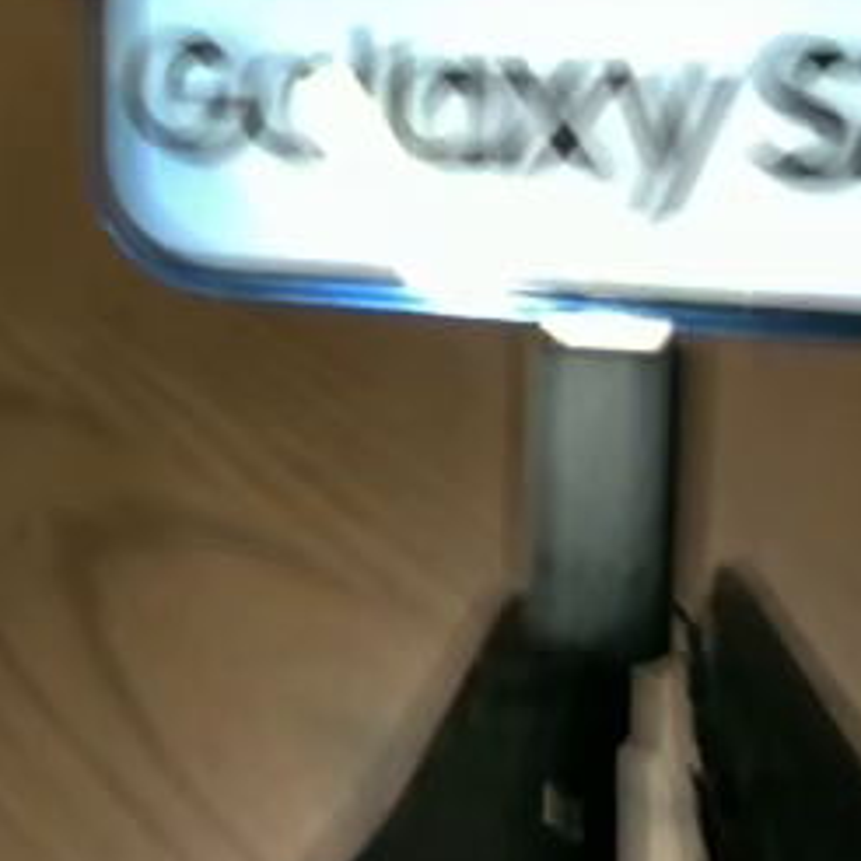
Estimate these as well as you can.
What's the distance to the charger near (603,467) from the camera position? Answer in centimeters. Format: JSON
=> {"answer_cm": 8.1}
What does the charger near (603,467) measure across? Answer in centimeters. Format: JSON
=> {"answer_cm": 1.1}
